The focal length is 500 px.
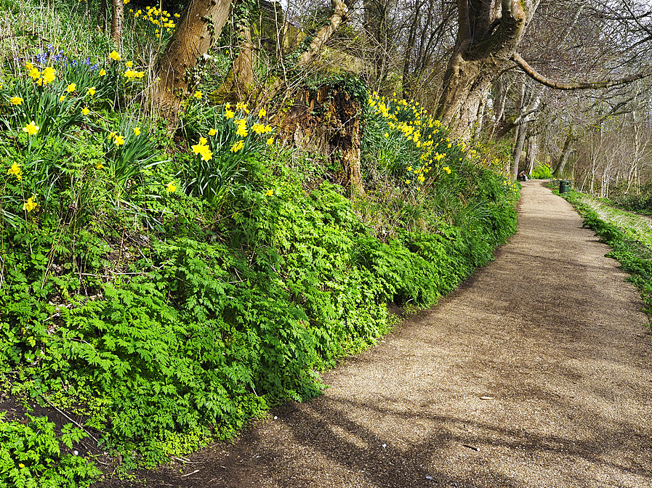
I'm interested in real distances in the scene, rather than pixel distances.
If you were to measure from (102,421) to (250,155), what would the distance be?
2.57 metres

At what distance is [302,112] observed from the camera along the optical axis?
18.2 feet

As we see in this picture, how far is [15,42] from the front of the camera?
4.07m

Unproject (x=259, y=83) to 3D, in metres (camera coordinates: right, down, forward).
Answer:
(-0.69, -1.69, 5.26)

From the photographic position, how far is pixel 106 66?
14.6ft

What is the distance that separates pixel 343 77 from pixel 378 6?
8.28 metres

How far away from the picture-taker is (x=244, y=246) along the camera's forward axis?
13.1 ft

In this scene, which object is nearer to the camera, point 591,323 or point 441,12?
point 591,323

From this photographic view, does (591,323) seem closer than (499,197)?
Yes

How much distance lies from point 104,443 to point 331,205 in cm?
305

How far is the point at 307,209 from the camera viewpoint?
4.62 meters

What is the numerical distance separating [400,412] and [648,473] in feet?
4.89

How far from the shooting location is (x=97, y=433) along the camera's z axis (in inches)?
99.7

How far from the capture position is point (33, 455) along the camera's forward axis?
7.09 ft

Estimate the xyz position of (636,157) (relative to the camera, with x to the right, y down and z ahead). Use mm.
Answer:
(17788, -4979, 28129)

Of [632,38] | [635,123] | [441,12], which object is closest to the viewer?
[632,38]

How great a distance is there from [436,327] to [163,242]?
9.74 ft

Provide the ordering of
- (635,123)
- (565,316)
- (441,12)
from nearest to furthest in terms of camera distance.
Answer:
(565,316) < (441,12) < (635,123)

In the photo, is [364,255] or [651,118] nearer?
[364,255]

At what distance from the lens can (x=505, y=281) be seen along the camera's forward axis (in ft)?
22.9

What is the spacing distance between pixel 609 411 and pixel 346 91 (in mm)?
4196

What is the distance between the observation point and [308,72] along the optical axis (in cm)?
554

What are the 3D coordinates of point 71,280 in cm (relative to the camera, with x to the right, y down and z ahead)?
(-142, 20, 285)
